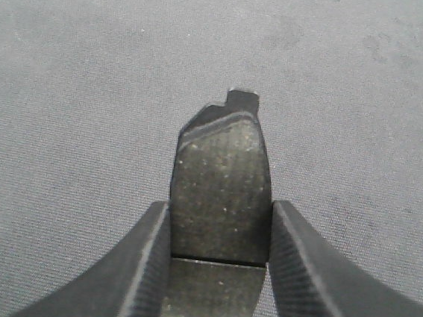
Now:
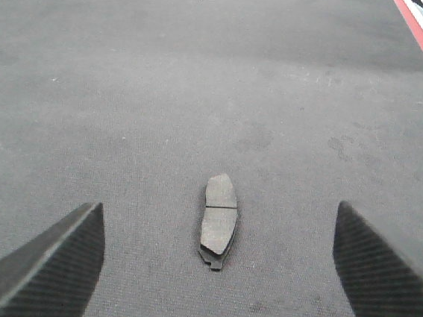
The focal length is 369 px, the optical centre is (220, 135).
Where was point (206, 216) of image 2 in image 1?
hidden
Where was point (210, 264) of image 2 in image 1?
hidden
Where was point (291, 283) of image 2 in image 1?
[310, 184]
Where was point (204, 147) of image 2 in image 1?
[228, 43]
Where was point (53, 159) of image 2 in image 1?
[72, 52]
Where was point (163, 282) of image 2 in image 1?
hidden
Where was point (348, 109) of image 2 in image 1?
[390, 2]
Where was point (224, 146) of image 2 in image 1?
[249, 43]
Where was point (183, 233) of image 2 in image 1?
hidden
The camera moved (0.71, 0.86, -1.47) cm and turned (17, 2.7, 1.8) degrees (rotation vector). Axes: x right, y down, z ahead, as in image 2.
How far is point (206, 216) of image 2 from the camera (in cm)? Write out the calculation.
In image 1: hidden, so can't triangulate
Depth by eye ≈ 38.3 cm
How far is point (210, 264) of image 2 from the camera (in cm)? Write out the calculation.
In image 1: hidden, so can't triangulate
Depth by eye ≈ 35.0 cm
